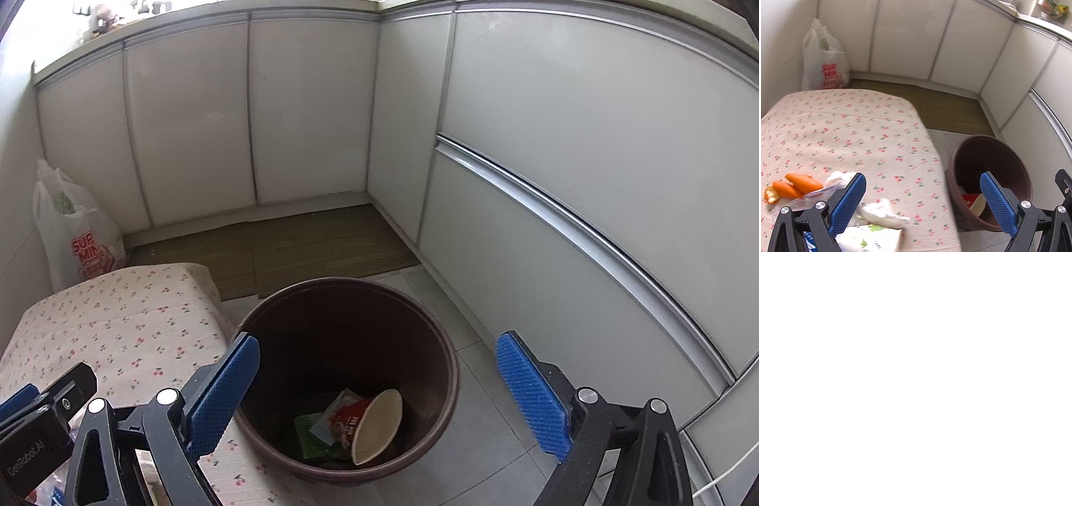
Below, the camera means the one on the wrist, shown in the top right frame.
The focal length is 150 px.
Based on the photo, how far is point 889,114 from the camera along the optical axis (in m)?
0.39

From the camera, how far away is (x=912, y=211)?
0.753ft

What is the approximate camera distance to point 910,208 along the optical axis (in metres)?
0.23

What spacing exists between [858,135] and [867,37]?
2.245ft

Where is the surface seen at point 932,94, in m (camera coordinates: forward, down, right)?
(0.992, -0.219, 0.108)

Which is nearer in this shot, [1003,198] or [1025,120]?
[1003,198]

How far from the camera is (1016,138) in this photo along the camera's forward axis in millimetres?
601

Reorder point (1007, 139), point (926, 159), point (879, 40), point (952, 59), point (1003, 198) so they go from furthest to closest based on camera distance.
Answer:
point (952, 59)
point (879, 40)
point (1007, 139)
point (926, 159)
point (1003, 198)

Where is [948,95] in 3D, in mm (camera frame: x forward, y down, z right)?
(1028, -223, 228)

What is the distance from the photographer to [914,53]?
0.80 meters

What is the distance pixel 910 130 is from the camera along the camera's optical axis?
1.195 ft

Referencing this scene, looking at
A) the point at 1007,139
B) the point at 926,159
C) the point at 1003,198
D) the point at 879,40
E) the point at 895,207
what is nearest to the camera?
the point at 1003,198

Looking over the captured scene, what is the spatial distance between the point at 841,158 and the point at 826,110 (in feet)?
0.55

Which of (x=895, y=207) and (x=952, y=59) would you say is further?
(x=952, y=59)

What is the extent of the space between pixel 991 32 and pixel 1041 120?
0.59 metres

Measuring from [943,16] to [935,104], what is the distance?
1.803 ft

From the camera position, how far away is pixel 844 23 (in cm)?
61.6

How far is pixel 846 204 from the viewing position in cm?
7.3

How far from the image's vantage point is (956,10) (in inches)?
23.61

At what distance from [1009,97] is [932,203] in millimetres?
724

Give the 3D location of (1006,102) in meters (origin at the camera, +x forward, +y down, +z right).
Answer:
(0.709, -0.145, 0.506)

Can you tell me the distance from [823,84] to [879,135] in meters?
0.60

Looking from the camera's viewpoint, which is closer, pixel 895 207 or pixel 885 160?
pixel 895 207
